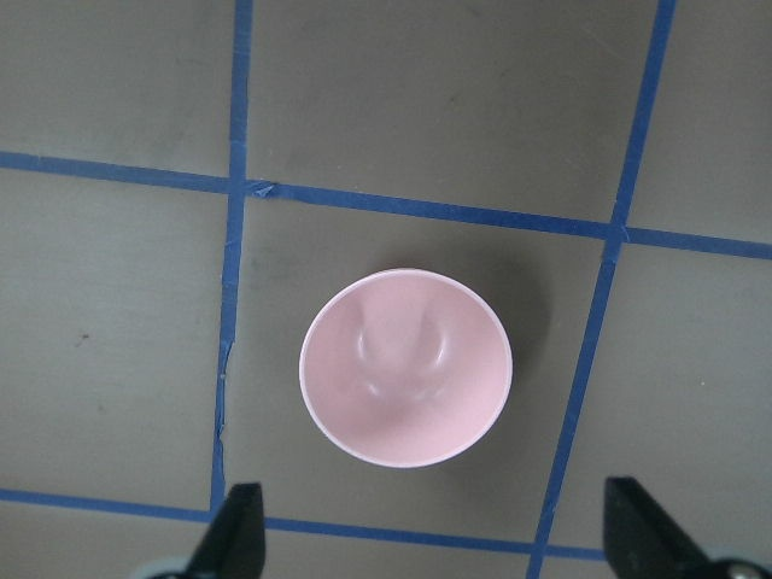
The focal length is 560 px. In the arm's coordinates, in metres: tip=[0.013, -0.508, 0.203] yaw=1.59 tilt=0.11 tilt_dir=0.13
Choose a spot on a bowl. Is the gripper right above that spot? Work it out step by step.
Bowl: at (405, 355)
Where the gripper would land: (405, 315)
Error right in the picture ~ 0.000 m
Error up in the picture ~ -0.027 m
Picture right, in the arm's axes = (cos(yaw), sin(yaw)) = (cos(1.59), sin(1.59)) = (-0.019, 1.000)
Picture up, in the arm's axes = (-sin(yaw), cos(yaw)) = (-1.000, -0.019)
Move = error right * picture right + error up * picture up = 0.000 * (-0.019, 1.000) + (-0.027) * (-1.000, -0.019) = (0.027, 0.001) m
New position = tip + move = (0.013, -0.508) + (0.027, 0.001) = (0.040, -0.507) m
Length of the move = sqrt(0.027**2 + 0.001**2) = 0.027 m
Lined up (within 0.02 m)? 0.027 >= 0.02, so no
